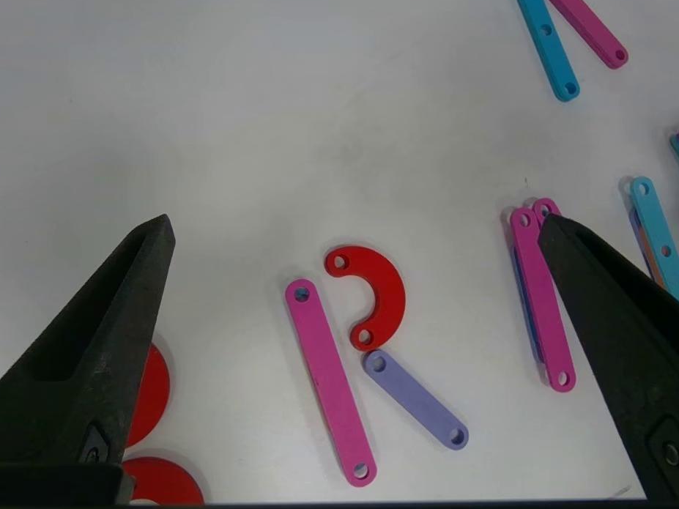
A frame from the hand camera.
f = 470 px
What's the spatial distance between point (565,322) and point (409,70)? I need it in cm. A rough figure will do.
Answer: Approx. 22 cm
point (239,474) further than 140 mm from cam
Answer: Yes
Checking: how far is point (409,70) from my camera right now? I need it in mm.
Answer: Approx. 347 mm
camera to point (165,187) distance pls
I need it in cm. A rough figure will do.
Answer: Approx. 29 cm
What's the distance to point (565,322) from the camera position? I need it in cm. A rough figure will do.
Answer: Approx. 35 cm
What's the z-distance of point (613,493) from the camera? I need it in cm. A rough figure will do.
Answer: Approx. 34 cm
